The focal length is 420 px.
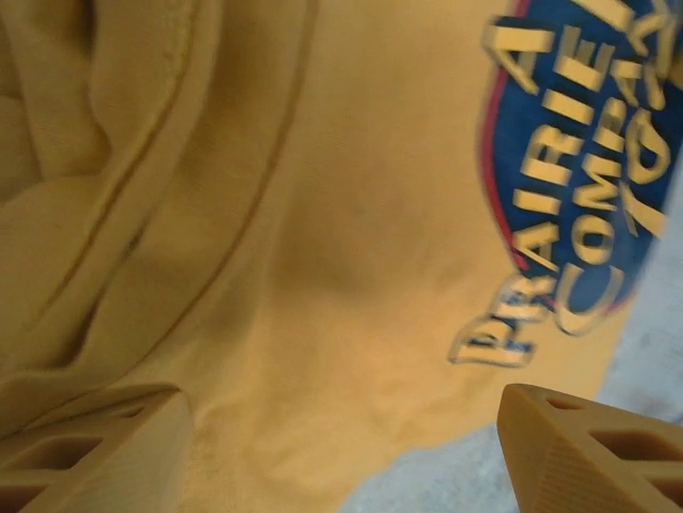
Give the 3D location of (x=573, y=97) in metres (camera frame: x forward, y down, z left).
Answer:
(0.130, -0.049, -0.075)

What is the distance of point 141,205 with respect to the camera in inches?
2.91

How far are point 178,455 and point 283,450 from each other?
0.099ft

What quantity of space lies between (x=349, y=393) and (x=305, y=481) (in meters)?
0.030

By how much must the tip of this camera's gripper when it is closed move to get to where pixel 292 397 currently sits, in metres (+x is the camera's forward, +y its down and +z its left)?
(0.012, 0.002, 0.012)

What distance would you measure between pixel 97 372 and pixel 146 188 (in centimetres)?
3.6

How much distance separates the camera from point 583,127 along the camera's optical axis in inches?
5.42

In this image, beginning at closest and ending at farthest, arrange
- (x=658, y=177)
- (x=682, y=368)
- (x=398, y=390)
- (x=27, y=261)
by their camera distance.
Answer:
(x=27, y=261)
(x=398, y=390)
(x=658, y=177)
(x=682, y=368)

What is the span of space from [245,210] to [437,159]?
0.181 ft

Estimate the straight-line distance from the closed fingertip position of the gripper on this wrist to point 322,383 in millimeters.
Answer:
16

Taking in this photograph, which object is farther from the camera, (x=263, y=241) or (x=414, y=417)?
(x=414, y=417)

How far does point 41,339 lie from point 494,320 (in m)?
0.122

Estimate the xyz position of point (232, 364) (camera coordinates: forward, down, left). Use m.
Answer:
(0.093, 0.025, 0.024)

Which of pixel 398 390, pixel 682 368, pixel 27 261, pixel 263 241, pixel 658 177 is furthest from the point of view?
pixel 682 368

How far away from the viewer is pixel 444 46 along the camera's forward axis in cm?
10.1

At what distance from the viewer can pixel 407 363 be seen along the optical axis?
0.126 meters

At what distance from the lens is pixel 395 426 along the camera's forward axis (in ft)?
0.447

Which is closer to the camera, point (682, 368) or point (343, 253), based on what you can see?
point (343, 253)

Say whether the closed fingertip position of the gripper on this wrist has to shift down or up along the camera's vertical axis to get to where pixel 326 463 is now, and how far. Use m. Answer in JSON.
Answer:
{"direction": "down", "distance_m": 0.027}

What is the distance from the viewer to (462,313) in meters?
0.130

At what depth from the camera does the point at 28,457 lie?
0.067m

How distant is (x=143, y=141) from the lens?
7.2 cm

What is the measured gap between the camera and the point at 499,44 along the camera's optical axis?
0.108 m

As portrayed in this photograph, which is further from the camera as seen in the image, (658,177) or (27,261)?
(658,177)

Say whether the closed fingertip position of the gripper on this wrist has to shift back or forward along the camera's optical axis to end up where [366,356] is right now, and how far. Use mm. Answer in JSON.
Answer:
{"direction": "forward", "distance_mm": 23}

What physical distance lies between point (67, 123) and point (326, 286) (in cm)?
6.4

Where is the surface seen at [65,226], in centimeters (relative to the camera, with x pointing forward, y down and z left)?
(7.1, -0.5, 4.7)
